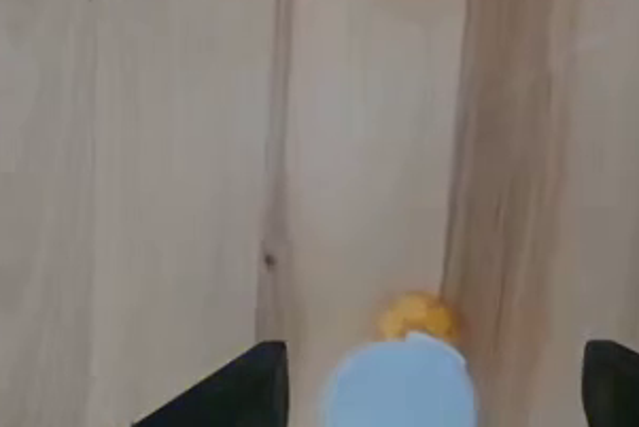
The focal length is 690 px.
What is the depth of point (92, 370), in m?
0.19
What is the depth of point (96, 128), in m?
0.18
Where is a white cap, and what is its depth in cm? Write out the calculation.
Location: (398, 396)
Edge pixels: (325, 412), (474, 412)
Apparent span = 474 - 325 = 149 px
True span ≈ 2.6 cm
Distance = focal length · true span / apparent span = 690 · 2.6 / 149 = 12.0 cm
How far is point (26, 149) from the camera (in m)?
0.18
